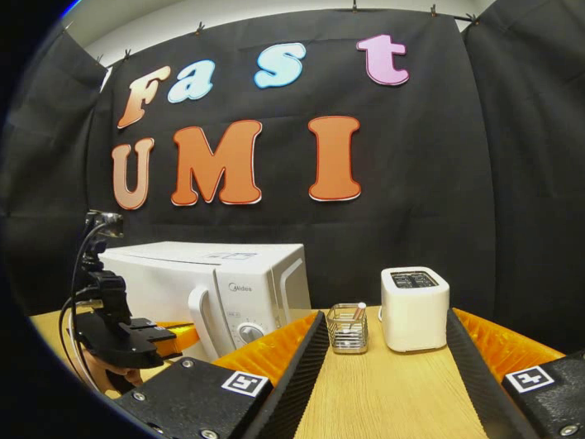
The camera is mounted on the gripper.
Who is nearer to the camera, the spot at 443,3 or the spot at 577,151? The spot at 577,151.
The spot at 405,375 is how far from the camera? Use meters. Approximately 0.345 m.
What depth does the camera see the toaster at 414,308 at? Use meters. Approximately 0.392 m.
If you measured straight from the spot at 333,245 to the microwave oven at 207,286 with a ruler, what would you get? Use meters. Approximately 0.472 m.
